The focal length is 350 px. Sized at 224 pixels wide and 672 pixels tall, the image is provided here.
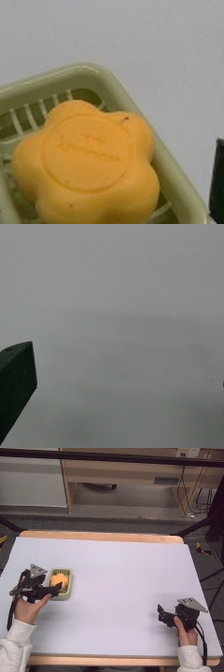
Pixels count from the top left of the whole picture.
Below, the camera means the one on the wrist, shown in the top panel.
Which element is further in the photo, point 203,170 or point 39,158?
point 203,170

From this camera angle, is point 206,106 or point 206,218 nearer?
point 206,218

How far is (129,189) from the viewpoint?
0.452 feet

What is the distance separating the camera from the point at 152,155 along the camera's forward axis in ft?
0.568

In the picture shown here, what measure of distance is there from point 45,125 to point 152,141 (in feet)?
0.160

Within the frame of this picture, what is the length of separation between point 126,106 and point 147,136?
0.114 feet

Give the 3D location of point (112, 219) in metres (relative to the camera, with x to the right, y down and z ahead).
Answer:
(0.000, 0.043, 0.137)

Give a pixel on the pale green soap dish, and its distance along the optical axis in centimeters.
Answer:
[184,219], 15.7 centimeters

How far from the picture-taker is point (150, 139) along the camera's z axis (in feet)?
0.523

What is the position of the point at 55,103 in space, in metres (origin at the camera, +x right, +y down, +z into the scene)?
(-0.034, -0.005, 0.205)

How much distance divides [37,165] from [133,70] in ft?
0.431

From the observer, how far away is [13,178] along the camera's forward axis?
5.67 inches

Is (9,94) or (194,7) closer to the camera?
(9,94)

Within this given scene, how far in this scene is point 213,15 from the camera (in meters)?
0.298

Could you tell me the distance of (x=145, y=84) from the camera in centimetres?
24.5

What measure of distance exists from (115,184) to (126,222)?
0.058 ft

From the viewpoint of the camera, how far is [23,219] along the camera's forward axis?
0.150m

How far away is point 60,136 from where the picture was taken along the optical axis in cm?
14.8
